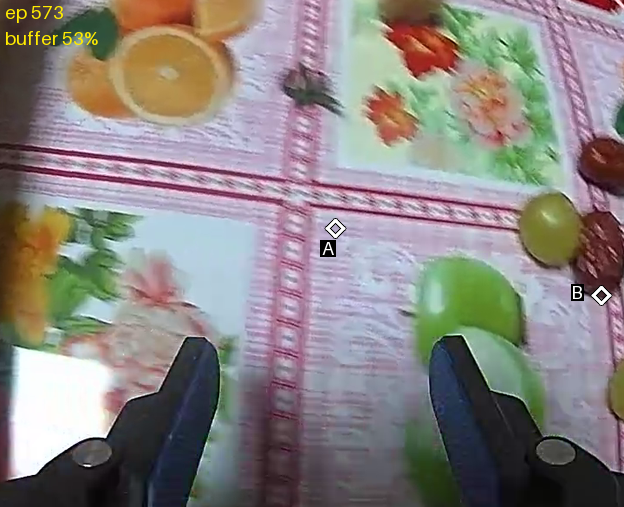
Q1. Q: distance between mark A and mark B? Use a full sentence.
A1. From mark A to mark B it is 4.1 inches.

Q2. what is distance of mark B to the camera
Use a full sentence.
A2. The camera is separated from mark B by 7.1 inches.

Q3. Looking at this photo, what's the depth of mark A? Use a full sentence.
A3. The distance from the camera to mark A is 6.8 inches.

